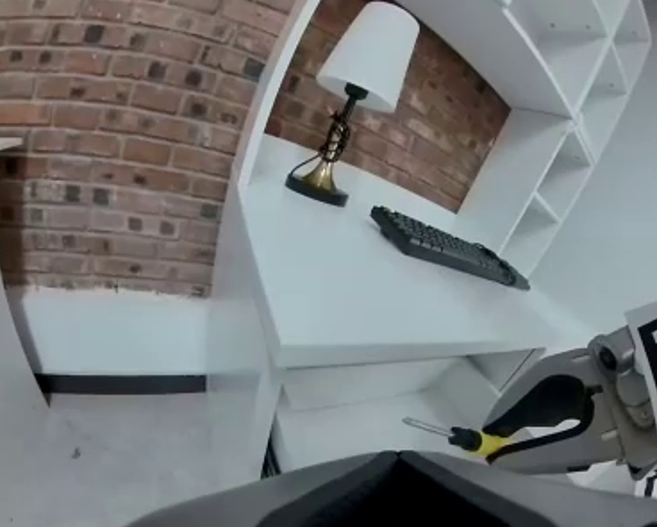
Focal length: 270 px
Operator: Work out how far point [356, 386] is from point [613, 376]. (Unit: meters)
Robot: 0.283 meters
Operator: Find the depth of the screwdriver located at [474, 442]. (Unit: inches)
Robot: 5.7 inches
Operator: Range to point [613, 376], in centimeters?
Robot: 10.6 centimeters
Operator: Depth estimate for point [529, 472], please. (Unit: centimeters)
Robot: 12.0 centimeters
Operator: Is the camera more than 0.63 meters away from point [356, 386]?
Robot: Nope
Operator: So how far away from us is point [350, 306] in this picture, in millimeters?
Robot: 185 millimeters
